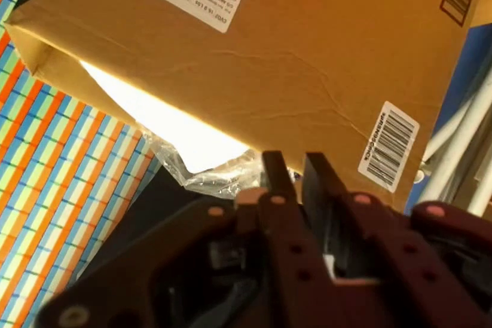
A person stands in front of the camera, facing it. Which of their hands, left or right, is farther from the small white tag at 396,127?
right
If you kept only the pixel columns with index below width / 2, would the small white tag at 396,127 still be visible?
no
